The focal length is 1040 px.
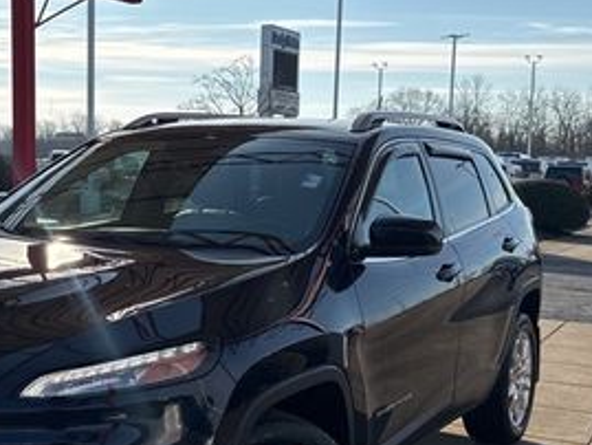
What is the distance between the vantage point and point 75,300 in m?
3.12

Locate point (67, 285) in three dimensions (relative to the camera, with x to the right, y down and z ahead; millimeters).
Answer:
(-738, 202, 3275)

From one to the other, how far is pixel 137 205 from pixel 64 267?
2.76ft

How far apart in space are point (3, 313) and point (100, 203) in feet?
4.88

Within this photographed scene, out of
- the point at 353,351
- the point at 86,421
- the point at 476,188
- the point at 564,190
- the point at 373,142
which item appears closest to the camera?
the point at 86,421

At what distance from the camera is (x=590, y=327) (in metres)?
10.4

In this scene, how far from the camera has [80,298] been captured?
3139 millimetres

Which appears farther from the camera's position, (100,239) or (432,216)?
(432,216)

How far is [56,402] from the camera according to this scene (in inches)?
106

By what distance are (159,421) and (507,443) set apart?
358 cm

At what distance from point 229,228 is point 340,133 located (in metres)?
0.79

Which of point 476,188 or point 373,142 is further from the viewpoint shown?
point 476,188

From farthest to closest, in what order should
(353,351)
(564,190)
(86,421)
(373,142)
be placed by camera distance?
1. (564,190)
2. (373,142)
3. (353,351)
4. (86,421)

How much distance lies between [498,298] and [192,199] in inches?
76.3

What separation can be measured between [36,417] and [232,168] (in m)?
1.89

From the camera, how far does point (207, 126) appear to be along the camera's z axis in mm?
4832

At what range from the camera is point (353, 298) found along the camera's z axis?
12.5 ft

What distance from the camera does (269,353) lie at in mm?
3228

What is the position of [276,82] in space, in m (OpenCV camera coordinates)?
(-0.42, -2.72, 20.46)

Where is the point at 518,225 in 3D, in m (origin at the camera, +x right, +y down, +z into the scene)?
(1.24, 0.02, 6.08)

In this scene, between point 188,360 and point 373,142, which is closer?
point 188,360

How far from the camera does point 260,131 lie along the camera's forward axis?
15.2 ft

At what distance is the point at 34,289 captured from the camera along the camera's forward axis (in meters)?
3.23
